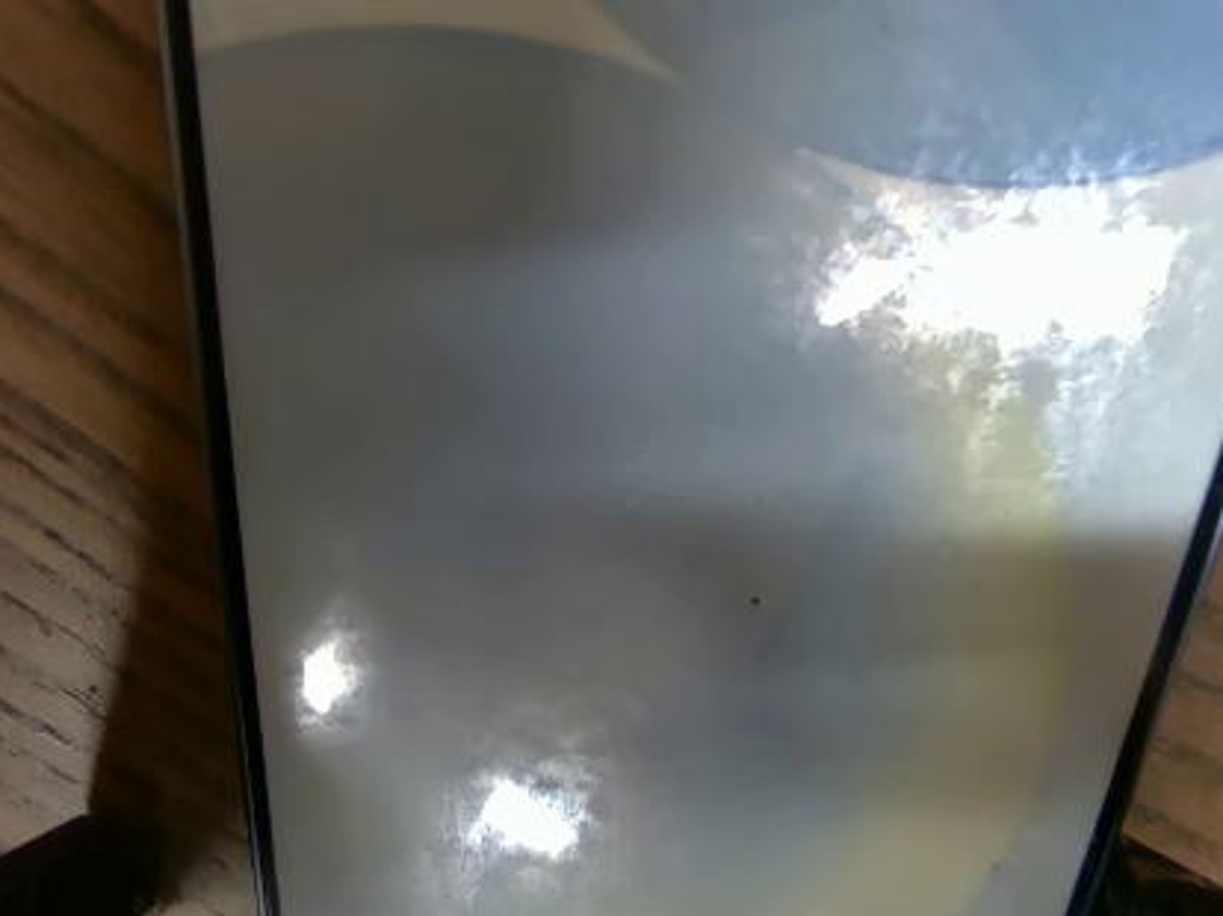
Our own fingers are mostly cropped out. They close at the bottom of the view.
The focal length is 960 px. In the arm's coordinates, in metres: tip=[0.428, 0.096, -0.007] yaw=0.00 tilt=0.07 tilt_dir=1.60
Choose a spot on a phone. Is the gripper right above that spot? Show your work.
Phone: pixel (751, 308)
Going straight down, the gripper lands at: (596, 872)
Gap right in the picture ≈ 0.012 m
Gap up in the picture ≈ 0.056 m
Picture right, in the arm's axes = (cos(yaw), sin(yaw)) = (cos(0.00), sin(0.00)) = (1.000, 0.000)
Picture up, in the arm's axes = (-sin(yaw), cos(yaw)) = (0.000, 1.000)
Move = gap right * picture right + gap up * picture up = 0.012 * (1.000, 0.000) + 0.056 * (0.000, 1.000) = (0.012, 0.056) m
New position = tip + move = (0.428, 0.096) + (0.012, 0.056) = (0.440, 0.152) m
Length of the move = sqrt(0.012^2 + 0.056^2) = 0.057 m
Lined up (within 0.02 m)? 0.057 >= 0.02, so no
